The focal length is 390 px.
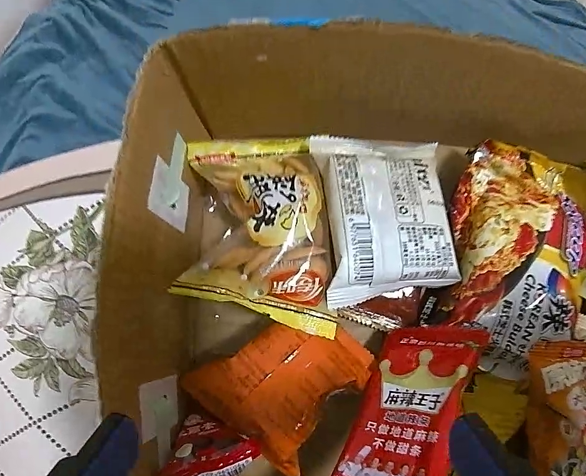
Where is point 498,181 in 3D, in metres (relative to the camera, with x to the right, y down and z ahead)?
(0.128, -0.040, 0.217)

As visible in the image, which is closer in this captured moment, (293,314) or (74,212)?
(293,314)

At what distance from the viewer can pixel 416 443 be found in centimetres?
14.8

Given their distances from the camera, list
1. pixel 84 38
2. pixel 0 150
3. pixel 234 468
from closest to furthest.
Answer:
pixel 234 468
pixel 0 150
pixel 84 38

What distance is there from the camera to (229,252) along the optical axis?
0.622 feet

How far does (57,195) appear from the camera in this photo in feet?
0.807

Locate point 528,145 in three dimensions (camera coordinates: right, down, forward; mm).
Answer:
(161, -71, 225)

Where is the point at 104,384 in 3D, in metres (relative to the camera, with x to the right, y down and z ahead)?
(-0.075, 0.056, 0.131)

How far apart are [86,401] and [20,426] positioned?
2.34 inches

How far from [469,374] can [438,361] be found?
1.7 cm

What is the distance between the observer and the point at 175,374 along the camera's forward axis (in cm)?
19.5

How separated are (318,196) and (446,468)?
5.87 inches

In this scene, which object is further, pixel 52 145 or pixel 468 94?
pixel 52 145

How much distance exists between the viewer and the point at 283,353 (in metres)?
0.187

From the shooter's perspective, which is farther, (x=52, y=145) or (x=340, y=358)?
(x=52, y=145)

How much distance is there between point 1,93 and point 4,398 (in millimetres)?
611

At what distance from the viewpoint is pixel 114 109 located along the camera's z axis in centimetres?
56.2

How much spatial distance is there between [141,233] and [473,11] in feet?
2.991

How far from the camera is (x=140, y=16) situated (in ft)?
2.123

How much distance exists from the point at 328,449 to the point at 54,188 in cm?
26.6

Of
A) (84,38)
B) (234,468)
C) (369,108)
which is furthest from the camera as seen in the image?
(84,38)

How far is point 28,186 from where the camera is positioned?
25.9 centimetres

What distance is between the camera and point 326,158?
0.219m
